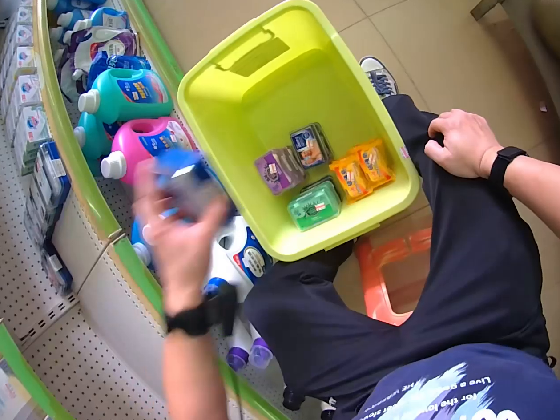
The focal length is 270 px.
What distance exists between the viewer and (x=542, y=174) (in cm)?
18.4

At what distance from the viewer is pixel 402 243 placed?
0.695m

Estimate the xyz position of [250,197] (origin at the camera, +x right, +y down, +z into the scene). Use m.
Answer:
(-0.081, -0.035, 0.742)

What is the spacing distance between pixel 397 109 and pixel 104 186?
693 millimetres

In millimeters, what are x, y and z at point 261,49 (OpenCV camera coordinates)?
(-60, -391, 585)

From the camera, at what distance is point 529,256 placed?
0.232 meters

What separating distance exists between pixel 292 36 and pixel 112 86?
18.32 inches

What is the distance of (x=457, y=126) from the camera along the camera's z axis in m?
0.285

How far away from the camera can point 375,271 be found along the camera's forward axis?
26.80 inches

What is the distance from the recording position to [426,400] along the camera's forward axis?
0.604ft

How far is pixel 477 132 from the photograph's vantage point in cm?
27.2

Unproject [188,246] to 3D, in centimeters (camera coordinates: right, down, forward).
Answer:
(-9.8, 3.7, 27.8)

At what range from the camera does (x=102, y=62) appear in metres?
0.577

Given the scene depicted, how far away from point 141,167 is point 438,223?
1.317 ft

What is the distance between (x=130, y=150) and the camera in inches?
21.26

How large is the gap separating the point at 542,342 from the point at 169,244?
0.521 meters
